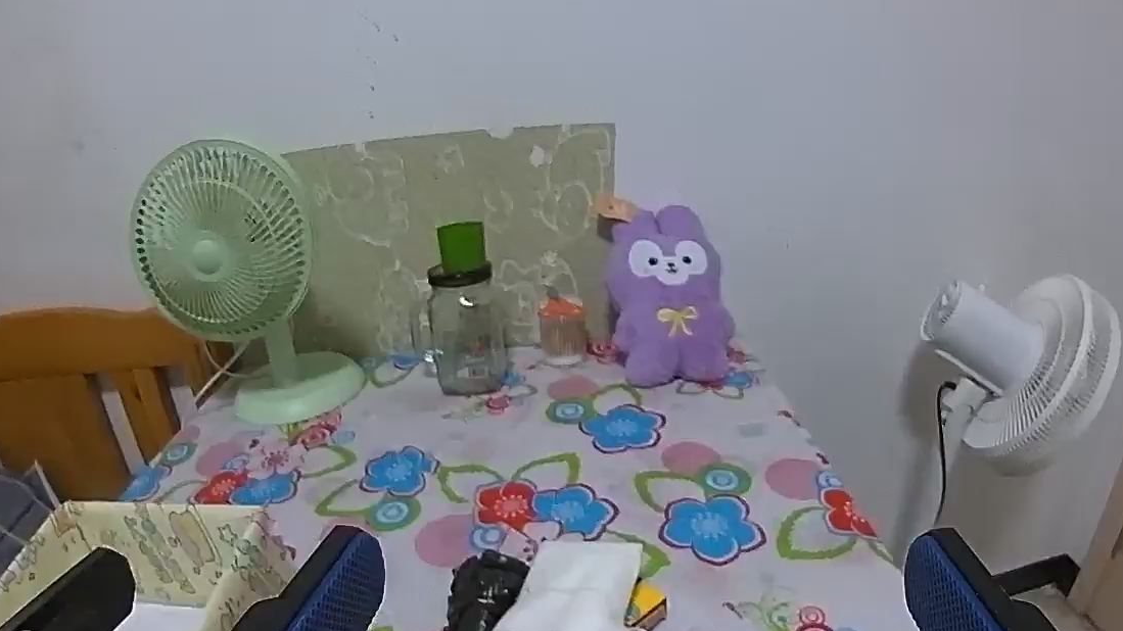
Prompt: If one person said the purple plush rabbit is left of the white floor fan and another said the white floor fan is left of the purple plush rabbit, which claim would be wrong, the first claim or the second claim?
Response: The second claim

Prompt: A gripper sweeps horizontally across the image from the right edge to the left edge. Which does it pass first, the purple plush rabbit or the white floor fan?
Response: The white floor fan

